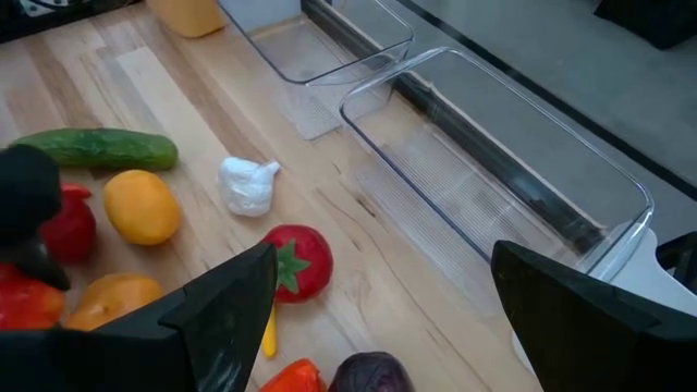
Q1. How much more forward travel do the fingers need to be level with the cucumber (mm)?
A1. 255

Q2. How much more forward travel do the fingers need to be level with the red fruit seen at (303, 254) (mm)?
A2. 149

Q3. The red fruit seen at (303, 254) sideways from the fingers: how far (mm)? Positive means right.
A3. -50

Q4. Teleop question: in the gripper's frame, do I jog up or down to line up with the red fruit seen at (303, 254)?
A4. down

